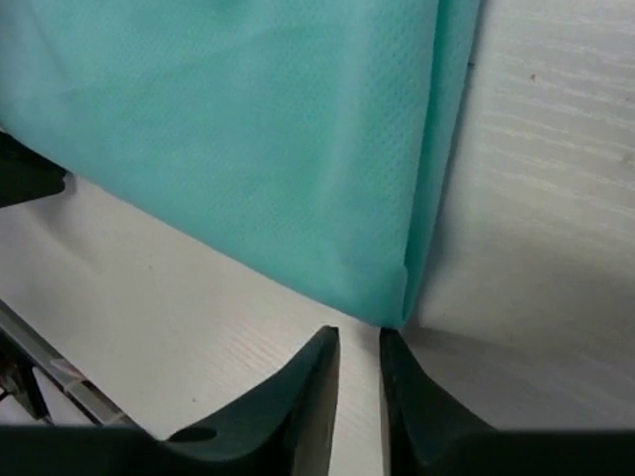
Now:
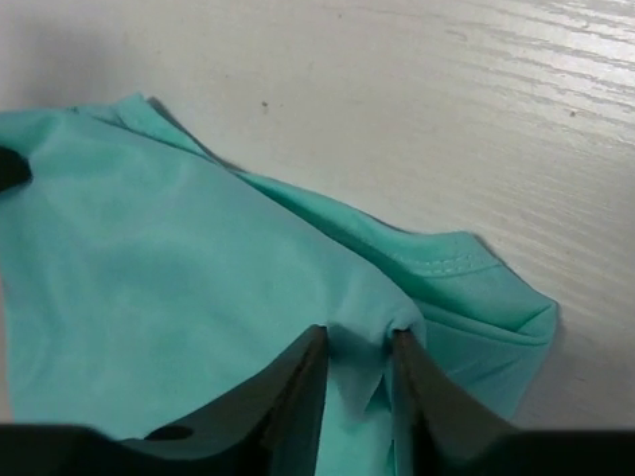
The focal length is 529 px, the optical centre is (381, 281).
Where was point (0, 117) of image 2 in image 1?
out of view
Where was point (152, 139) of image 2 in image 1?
out of view
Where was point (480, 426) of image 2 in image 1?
on the gripper
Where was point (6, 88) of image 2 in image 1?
out of view
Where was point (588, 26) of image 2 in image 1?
out of view
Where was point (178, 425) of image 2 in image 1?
on the gripper
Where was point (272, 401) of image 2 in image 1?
on the gripper
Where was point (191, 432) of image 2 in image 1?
on the gripper
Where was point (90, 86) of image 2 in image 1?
out of view
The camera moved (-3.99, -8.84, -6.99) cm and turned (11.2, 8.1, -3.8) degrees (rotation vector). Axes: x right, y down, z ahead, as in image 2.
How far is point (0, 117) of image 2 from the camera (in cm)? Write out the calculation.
Match in image 1: out of view, so can't triangulate
Depth by eye ~ 22.1 cm
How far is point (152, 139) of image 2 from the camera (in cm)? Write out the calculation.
Match in image 1: out of view, so can't triangulate
Depth by eye ~ 22.3 cm
